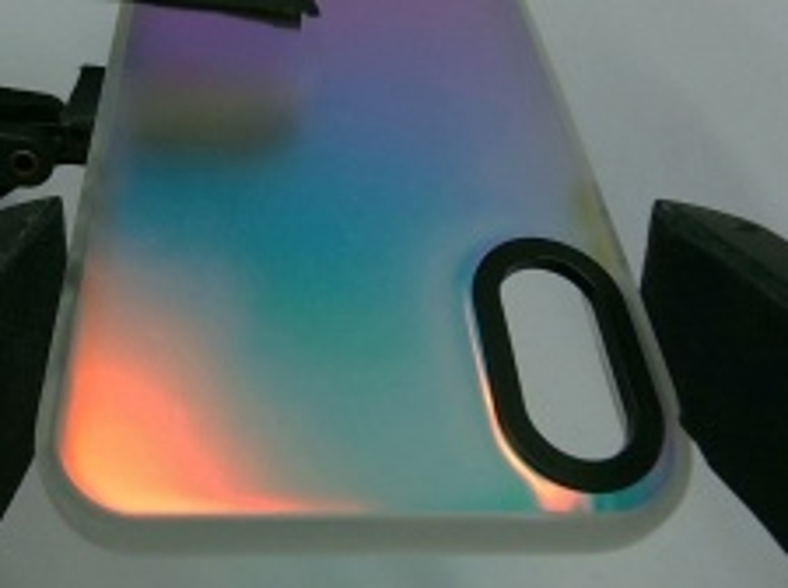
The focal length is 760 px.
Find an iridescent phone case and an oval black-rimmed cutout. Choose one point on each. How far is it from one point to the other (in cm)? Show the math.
Iridescent phone case: pixel (334, 173), depth ≈ 9.2 cm
Oval black-rimmed cutout: pixel (590, 474), depth ≈ 7.4 cm
Difference across the image ≈ 3.8 cm
Depth difference = 9.2 - 7.4 = 1.8 cm
Distance = √(difference across the image² + depth difference²) = √(3.8² + 1.8²) = 4.2 cm
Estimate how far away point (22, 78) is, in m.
0.320
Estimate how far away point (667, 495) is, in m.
0.074
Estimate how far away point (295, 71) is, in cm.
10.0
